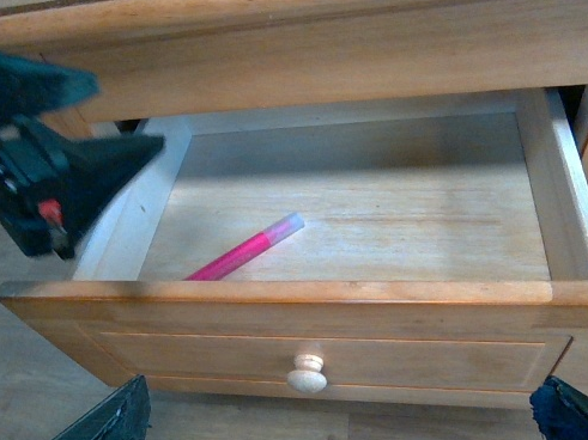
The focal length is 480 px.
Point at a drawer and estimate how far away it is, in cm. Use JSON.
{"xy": [405, 215], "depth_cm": 40.6}
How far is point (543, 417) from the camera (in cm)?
9.8
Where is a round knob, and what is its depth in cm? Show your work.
Location: (307, 379)
Endpoints: (307, 354), (307, 392)
Size in pixels = 392 - 354 = 38 px
Actual size ≈ 2.4 cm
Depth = focal length * actual size / size in pixels = 480 * 2.4 / 38 = 30.3 cm
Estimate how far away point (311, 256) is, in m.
0.398
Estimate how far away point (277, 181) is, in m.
0.457
